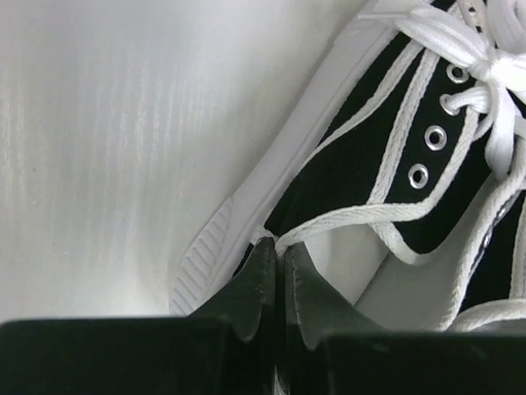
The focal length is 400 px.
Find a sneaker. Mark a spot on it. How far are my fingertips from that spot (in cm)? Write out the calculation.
Where the fingertips would meet: at (281, 248), depth ≈ 14.9 cm
Sneaker: at (425, 100), depth ≈ 14.4 cm
Forward = object depth − fingertip depth = 14.4 − 14.9 = -0.5 cm
Right of the fingertips ≈ 5.2 cm
Down from the fingertips ≈ -5.4 cm
Straight-line distance = √(forward² + right² + down²) = √((-0.5)² + 5.2² + (-5.4)²) = 7.5 cm
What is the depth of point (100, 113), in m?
0.162
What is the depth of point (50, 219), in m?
0.165
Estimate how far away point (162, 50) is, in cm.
16.4
